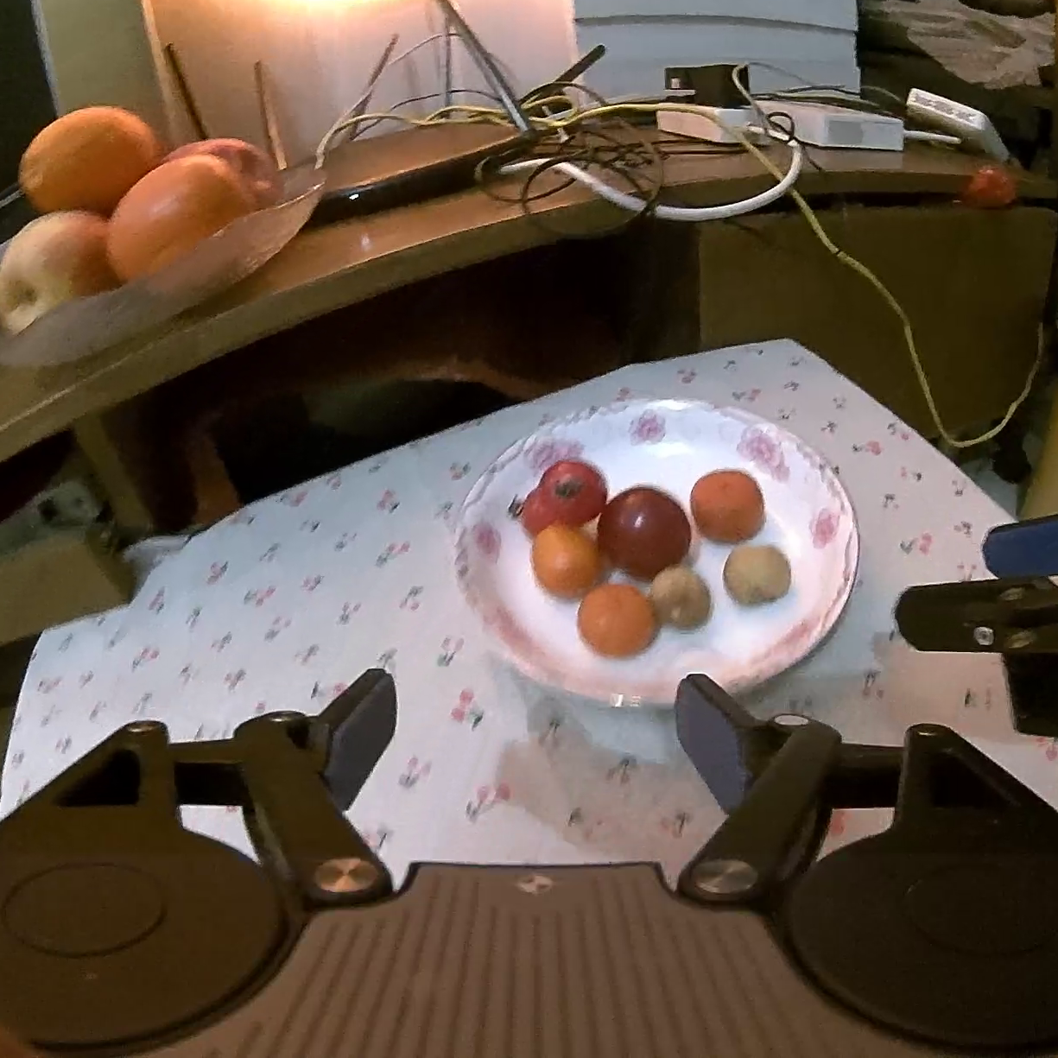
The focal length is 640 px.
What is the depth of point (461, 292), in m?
0.45
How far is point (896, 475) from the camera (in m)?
0.31
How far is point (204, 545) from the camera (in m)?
0.36
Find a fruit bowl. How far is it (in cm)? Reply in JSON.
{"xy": [85, 326], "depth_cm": 24.6}
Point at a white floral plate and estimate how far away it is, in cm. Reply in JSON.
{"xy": [660, 444], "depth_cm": 33.6}
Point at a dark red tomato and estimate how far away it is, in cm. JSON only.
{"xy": [646, 529], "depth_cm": 26.6}
